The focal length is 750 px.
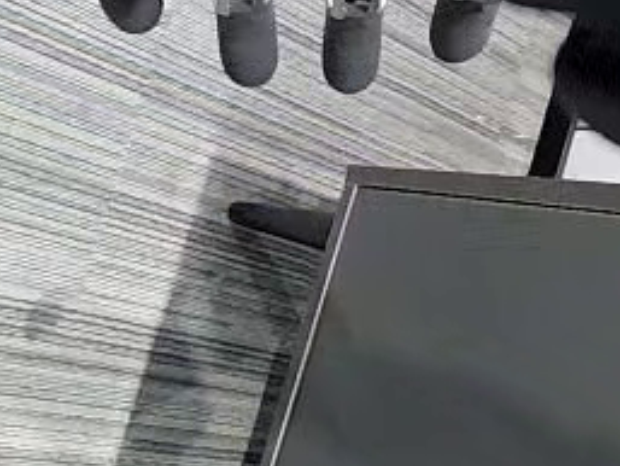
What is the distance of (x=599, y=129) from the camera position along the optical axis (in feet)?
0.24

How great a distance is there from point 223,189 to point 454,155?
31.9cm

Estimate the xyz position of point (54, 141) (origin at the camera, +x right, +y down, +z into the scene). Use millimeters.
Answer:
(-216, -78, 636)

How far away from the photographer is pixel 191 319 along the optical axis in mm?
742

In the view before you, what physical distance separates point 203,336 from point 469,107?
0.42 meters

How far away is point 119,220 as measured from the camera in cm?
68.2

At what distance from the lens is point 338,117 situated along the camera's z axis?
0.80 meters

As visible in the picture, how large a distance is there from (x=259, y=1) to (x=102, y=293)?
1.853 ft

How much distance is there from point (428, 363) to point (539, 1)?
403 millimetres

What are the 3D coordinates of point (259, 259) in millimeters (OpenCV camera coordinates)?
(-52, 27, 774)

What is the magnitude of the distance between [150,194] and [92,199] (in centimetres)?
5.4

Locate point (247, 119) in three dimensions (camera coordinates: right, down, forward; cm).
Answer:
(-6.2, -11.2, 73.7)

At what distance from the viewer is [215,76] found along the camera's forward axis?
2.328ft

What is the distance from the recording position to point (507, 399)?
0.41 m

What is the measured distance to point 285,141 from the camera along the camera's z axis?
768 millimetres

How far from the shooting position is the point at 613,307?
1.215 feet

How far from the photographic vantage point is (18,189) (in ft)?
2.06
